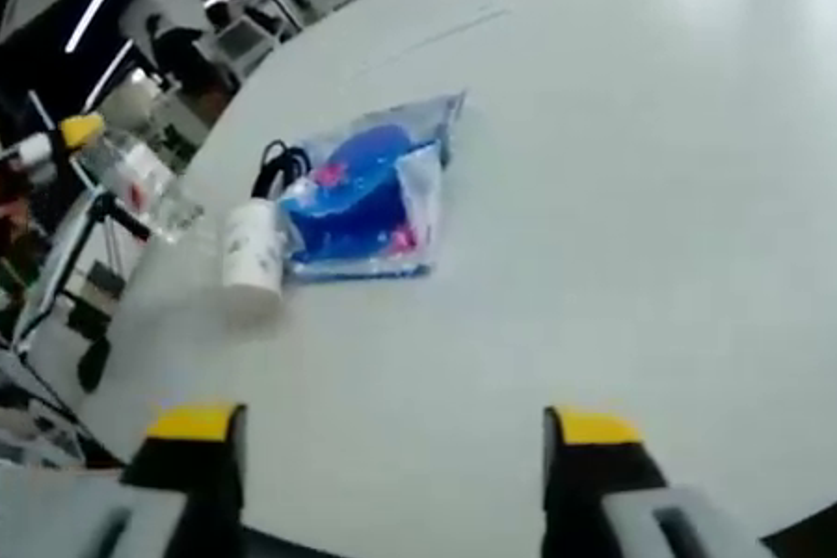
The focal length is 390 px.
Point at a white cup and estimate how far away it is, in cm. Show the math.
Location: (252, 235)
Opposite edges: (252, 199), (252, 317)
Size in pixels = 317 - 199 = 118 px
Actual size ≈ 10.1 cm
Depth = focal length · actual size / size in pixels = 390 · 10.1 / 118 = 33.4 cm
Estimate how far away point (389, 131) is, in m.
0.368
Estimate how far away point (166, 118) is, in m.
3.849
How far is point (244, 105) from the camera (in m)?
0.878
